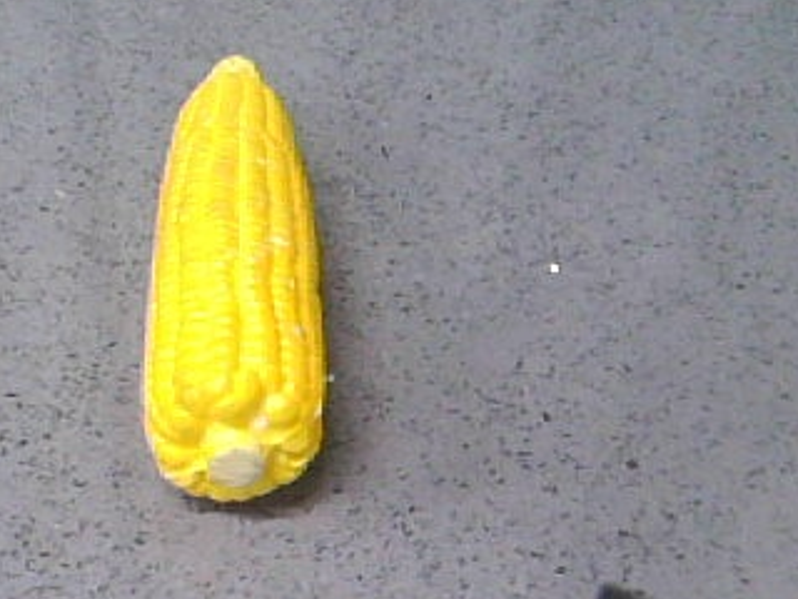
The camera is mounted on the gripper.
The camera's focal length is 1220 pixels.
the corn measured width	4.4 cm
